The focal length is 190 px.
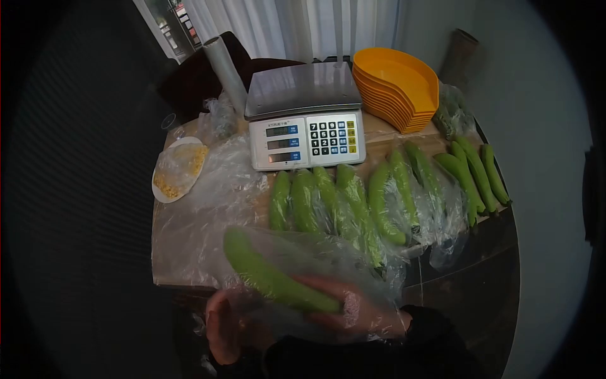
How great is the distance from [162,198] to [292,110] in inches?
19.20

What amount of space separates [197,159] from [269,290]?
1.565 ft

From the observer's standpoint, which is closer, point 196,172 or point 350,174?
point 350,174

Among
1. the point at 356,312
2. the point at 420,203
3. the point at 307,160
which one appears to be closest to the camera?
the point at 356,312

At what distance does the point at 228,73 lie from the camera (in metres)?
0.417

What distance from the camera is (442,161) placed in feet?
1.362

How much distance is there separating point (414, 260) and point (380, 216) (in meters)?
0.806

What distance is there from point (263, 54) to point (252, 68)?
0.954ft

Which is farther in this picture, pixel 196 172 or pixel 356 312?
pixel 196 172

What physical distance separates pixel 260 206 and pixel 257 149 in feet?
0.462

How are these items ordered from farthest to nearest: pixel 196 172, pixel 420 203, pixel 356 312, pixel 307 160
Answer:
pixel 196 172 > pixel 307 160 > pixel 420 203 > pixel 356 312

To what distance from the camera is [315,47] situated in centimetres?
154.8

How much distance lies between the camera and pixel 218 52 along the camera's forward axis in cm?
34.5

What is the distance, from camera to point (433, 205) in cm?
37.1

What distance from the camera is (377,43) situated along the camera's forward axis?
4.733ft

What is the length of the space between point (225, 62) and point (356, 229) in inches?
20.04

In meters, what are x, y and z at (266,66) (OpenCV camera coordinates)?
(-0.337, -1.241, 1.538)

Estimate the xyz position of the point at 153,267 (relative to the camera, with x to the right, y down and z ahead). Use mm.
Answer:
(-462, 225, 443)

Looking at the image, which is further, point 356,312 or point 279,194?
point 279,194

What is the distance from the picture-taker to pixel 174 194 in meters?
0.499

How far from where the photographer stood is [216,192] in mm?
501

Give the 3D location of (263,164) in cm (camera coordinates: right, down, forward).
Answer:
(-9.6, -7.9, 47.3)

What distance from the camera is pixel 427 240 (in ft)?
1.266
